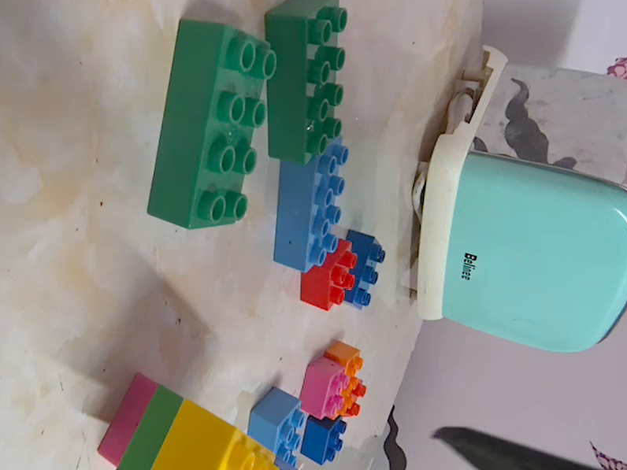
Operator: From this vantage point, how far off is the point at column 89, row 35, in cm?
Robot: 13.0cm.
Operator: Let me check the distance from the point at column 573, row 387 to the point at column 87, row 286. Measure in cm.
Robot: 84.9cm.
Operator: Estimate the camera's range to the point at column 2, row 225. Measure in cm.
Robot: 11.9cm.
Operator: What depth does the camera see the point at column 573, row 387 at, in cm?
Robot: 87.5cm.
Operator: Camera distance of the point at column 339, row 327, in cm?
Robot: 44.9cm.
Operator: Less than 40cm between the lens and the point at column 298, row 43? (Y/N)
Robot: Y.
